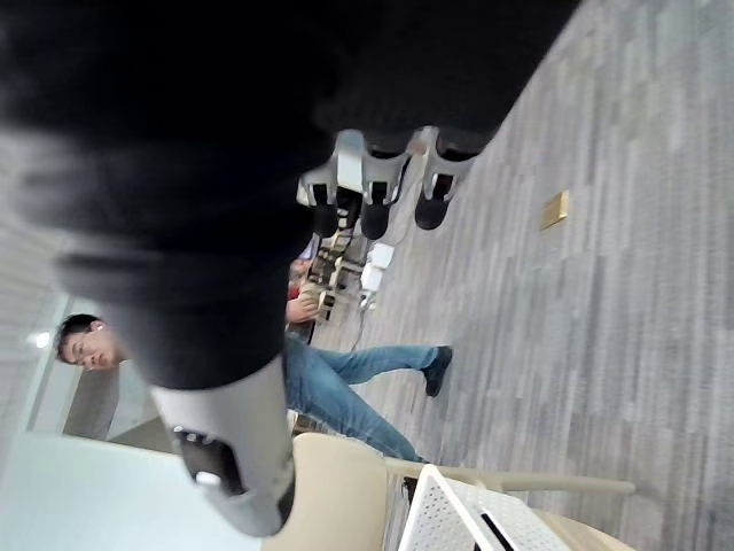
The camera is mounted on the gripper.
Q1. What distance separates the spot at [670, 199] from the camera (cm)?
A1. 78.1 cm

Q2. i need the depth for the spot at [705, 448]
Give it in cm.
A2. 60.1 cm

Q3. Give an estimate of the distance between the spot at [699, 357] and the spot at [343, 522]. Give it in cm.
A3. 72.4 cm

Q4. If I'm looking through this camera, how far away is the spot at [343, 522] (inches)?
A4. 22.1 in

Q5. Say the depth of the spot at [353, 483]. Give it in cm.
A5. 56.7 cm

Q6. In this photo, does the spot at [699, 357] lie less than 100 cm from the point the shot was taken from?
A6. Yes

